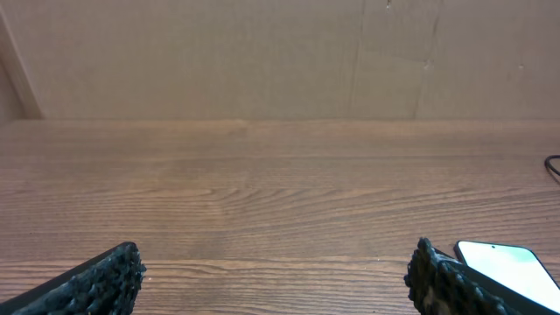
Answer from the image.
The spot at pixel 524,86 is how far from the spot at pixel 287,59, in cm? 50.1 cm
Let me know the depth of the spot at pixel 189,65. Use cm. 56.7 cm
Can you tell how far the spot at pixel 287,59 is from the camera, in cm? 56.2 cm
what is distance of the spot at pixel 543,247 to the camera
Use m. 0.313 m
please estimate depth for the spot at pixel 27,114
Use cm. 61.8 cm
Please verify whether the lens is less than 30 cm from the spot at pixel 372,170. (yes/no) no
